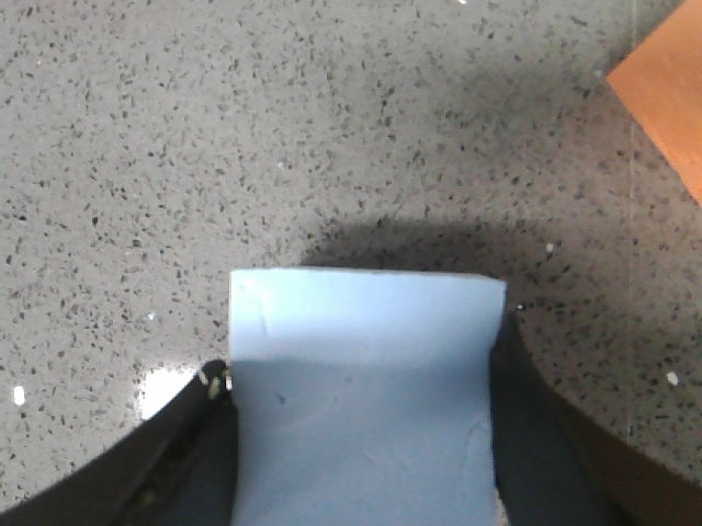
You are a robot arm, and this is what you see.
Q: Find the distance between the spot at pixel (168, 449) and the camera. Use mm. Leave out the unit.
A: 81
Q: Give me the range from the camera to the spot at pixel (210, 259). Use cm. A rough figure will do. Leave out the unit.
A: 18
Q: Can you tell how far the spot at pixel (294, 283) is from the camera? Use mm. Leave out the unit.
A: 112
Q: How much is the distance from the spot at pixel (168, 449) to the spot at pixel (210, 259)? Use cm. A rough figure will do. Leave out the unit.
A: 10
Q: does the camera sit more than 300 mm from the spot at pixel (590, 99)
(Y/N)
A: N
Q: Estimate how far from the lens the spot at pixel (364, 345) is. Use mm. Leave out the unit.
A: 111
